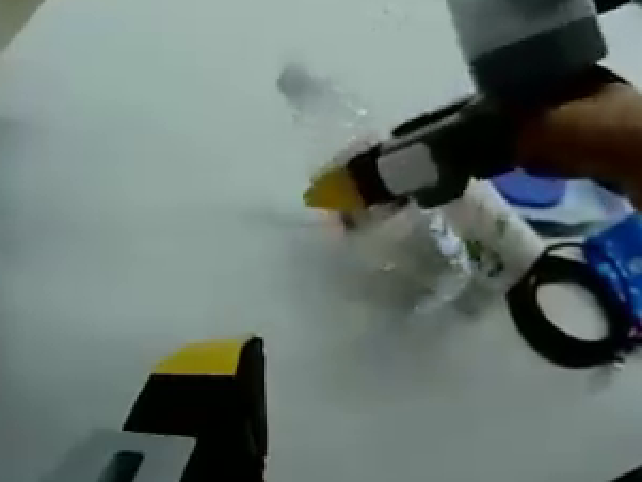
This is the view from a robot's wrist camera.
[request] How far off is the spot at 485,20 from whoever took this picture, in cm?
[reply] approx. 16.9 cm
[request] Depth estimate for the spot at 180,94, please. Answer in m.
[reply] approx. 0.396 m
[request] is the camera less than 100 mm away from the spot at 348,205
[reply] nope
